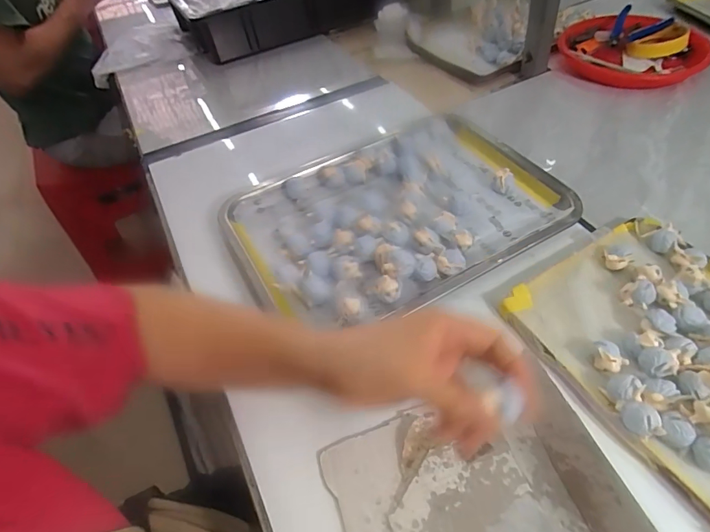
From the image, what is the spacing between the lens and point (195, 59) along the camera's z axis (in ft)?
2.89

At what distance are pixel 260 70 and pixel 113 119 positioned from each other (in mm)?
377

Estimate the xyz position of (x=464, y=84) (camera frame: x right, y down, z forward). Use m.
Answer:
(0.193, -0.317, 0.744)

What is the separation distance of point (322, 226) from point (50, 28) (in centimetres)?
95.9

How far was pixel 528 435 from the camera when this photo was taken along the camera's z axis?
32.1cm

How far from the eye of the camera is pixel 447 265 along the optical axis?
41.7cm

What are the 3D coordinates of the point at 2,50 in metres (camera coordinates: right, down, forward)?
(-0.729, -0.449, 0.956)

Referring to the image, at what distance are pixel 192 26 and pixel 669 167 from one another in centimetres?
90.1

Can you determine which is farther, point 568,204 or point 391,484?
point 568,204

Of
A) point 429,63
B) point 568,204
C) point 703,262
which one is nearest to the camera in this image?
point 703,262

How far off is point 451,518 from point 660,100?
65.4 cm

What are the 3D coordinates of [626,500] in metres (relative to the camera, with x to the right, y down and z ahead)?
(0.164, 0.141, 0.249)

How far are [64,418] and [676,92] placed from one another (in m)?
0.83

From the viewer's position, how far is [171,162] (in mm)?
1118

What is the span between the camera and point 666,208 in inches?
18.31

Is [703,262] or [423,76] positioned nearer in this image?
[703,262]

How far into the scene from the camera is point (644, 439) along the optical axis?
0.997ft

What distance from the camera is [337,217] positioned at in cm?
47.6

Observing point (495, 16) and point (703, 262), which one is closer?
point (703, 262)

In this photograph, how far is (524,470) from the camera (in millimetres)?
306

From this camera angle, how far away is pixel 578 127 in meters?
0.57

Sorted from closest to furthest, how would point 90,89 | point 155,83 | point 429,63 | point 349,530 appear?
point 349,530, point 429,63, point 155,83, point 90,89

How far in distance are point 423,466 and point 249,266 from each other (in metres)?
0.26
